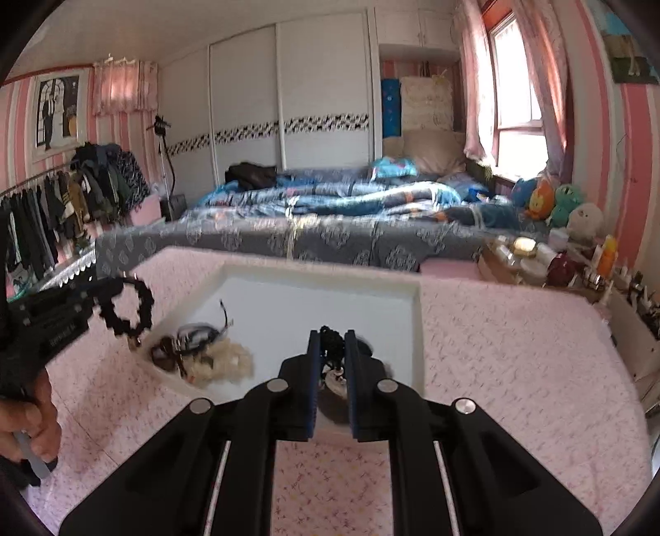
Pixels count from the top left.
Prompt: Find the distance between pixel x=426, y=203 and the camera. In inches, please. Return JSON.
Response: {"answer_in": 48.6}

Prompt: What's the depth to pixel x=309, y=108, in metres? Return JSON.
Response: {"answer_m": 2.268}

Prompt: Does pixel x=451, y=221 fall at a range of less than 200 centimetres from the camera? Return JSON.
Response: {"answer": true}

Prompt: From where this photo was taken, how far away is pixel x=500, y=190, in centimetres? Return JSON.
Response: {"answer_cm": 146.7}

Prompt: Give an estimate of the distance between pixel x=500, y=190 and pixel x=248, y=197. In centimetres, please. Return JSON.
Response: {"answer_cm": 182.5}

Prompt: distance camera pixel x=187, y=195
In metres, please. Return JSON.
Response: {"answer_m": 3.017}

